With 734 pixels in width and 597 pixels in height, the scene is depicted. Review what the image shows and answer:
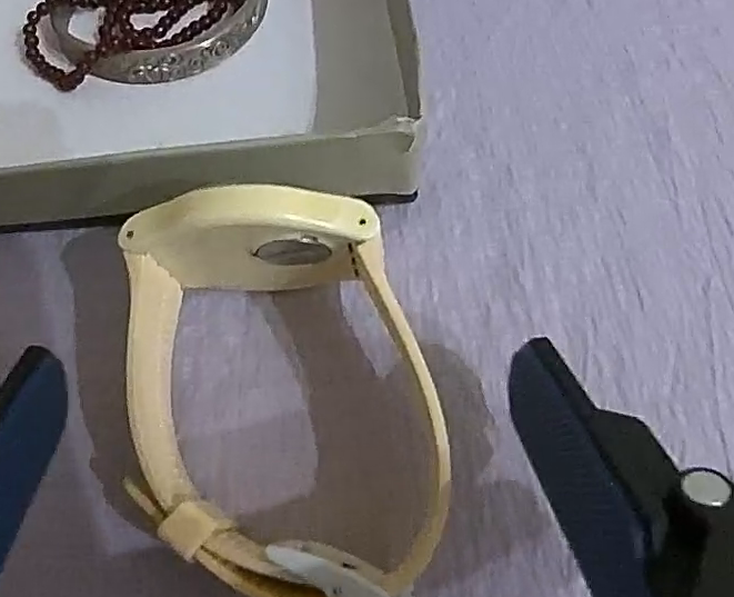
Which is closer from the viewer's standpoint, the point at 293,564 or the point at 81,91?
the point at 293,564

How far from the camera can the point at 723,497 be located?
2.98 inches

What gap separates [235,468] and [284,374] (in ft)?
0.072

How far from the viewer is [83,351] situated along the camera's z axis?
0.456ft

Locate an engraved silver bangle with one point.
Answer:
(180, 67)

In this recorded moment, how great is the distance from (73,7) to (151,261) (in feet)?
0.392

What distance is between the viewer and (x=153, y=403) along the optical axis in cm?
11.4

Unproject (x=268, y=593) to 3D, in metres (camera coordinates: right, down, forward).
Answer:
(-0.014, 0.047, 0.102)

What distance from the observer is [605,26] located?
0.606 feet

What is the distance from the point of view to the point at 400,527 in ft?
0.408

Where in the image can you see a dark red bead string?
[136,17]

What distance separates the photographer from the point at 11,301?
0.144m

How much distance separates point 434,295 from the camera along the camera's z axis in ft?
0.479

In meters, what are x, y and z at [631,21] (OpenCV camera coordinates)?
(0.083, -0.080, 0.186)

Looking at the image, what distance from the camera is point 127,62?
0.168 meters

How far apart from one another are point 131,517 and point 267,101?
10.7 centimetres

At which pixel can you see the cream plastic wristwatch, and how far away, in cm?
[280,406], 13.5 cm

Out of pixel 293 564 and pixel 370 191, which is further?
pixel 370 191

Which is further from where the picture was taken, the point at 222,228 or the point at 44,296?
the point at 44,296
